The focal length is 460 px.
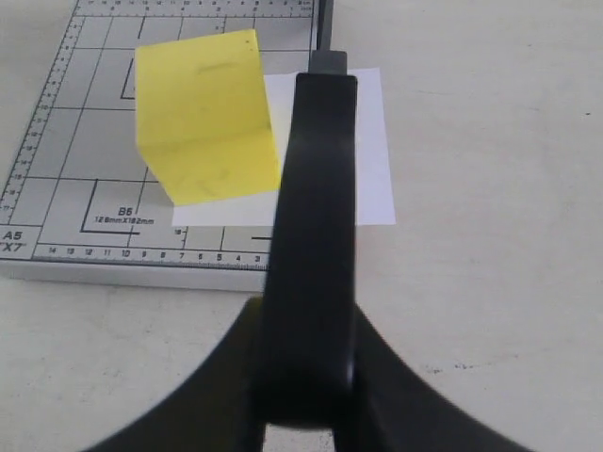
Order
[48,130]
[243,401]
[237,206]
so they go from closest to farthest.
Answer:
[243,401]
[237,206]
[48,130]

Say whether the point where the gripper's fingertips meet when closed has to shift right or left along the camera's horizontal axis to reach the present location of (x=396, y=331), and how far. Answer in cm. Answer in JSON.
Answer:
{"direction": "right", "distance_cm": 5.4}

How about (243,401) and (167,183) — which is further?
(167,183)

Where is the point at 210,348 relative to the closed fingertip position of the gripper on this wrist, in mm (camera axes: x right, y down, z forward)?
(-49, 47, 138)

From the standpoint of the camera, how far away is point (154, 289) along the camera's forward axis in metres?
0.275

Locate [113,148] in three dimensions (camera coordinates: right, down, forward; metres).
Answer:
(-0.111, -0.035, 0.279)

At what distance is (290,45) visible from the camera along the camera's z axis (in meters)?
0.309

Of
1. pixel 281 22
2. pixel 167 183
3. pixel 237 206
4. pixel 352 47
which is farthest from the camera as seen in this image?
pixel 352 47

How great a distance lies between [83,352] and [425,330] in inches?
7.47

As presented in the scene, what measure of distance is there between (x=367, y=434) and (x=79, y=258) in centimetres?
22.1

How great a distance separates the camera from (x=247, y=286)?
25.7 centimetres

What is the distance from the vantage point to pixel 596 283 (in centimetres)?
26.0

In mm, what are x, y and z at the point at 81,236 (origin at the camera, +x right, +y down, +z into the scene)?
(-118, 16, 253)

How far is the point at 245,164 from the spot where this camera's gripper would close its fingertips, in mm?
125

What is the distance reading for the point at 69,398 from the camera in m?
0.250

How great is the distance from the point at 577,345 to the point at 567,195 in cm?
9.1

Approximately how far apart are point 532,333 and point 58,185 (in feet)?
0.903

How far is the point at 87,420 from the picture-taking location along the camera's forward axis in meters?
0.245

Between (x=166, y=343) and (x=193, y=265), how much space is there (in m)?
0.053

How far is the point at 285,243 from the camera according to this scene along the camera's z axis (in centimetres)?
9.4

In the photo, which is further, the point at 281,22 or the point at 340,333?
the point at 281,22

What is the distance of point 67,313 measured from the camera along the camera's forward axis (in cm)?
27.2

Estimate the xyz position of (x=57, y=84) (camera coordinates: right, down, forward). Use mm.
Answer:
(-158, -80, 306)

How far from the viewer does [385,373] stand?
0.267 ft

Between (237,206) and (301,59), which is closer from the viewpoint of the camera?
(237,206)

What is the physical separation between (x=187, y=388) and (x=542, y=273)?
0.245 meters

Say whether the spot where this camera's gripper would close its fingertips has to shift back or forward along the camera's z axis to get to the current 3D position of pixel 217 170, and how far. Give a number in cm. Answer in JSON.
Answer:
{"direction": "forward", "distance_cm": 11.0}
